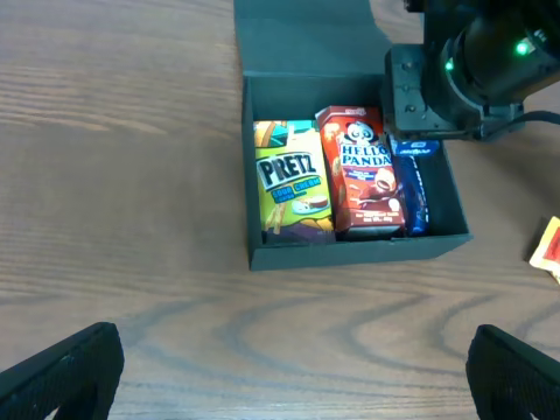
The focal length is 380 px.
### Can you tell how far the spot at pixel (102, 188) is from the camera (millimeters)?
around 398 millimeters

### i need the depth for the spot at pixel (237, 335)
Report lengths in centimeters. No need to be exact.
around 36 centimeters

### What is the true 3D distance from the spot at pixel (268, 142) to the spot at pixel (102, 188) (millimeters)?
around 180 millimeters

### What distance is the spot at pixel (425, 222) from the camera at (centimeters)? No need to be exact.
around 39 centimeters

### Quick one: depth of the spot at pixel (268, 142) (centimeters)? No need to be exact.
around 41 centimeters

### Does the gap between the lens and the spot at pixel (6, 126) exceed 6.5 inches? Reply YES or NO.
YES

